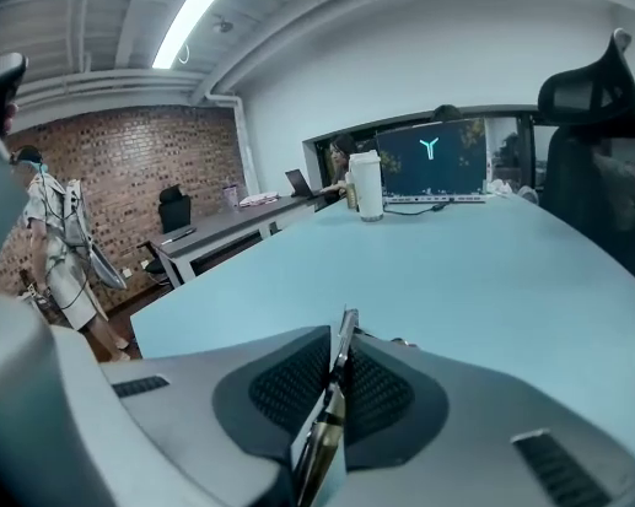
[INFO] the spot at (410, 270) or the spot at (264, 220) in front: the spot at (410, 270)
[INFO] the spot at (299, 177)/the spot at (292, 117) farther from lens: the spot at (292, 117)
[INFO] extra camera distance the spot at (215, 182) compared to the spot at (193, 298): 2069 millimeters
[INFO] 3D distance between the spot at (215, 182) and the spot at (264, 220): 2018 millimeters
